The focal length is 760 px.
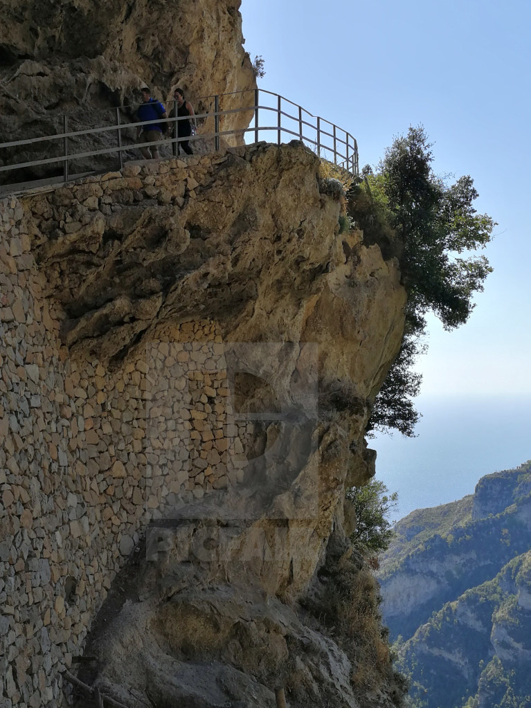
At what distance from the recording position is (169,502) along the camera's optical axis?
11.2m

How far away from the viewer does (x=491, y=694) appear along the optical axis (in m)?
67.3

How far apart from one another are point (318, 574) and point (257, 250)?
20.8ft

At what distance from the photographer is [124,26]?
39.9 feet

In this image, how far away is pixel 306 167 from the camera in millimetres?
12076

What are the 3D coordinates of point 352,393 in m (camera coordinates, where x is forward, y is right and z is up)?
(14.44, 1.64, -0.75)

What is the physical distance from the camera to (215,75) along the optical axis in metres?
16.1

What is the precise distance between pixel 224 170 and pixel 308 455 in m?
4.91

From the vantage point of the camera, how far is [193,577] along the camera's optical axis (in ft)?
34.4

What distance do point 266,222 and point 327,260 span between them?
84.3 inches

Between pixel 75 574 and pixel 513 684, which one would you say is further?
pixel 513 684

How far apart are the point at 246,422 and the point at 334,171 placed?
660 centimetres

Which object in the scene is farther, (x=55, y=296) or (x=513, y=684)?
(x=513, y=684)

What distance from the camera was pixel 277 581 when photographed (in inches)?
480

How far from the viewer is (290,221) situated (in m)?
12.2

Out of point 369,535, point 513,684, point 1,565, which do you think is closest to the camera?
point 1,565

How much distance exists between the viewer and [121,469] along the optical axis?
33.9ft

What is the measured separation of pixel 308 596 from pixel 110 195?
787 cm

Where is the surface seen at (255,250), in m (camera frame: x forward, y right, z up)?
(11.77, -0.16, 1.56)

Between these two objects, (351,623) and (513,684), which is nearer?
(351,623)

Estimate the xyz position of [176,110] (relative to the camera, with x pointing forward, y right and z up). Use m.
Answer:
(11.56, -1.33, 3.58)

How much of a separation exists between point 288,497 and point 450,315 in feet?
35.6

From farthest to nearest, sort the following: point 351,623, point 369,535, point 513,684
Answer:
point 513,684 → point 369,535 → point 351,623
